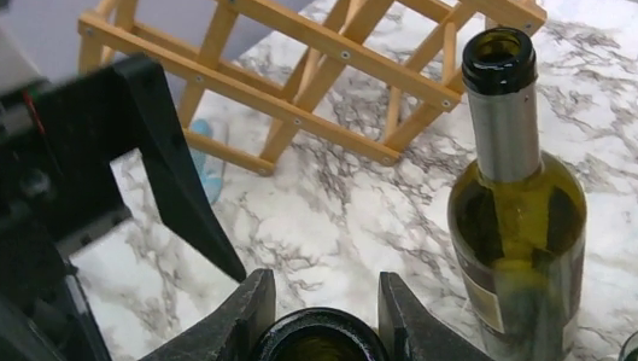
What's the depth of the point at (x=627, y=280) in this frame? Report lengths in m. Just the number. 0.408
Estimate the distance from the camera to the point at (x=144, y=126). Report lengths in m. Just the number. 0.267
Let me know how far beyond the point at (x=271, y=16) the point at (x=574, y=80) sits along the viewing direction. Report lengths in m. Just the number. 0.108
Tell me the distance from the camera to the point at (x=475, y=180). Report lengths in m. Just the number. 0.262
How do the point at (x=364, y=268) and the point at (x=22, y=18) compare, which is closer to the camera? point at (x=364, y=268)
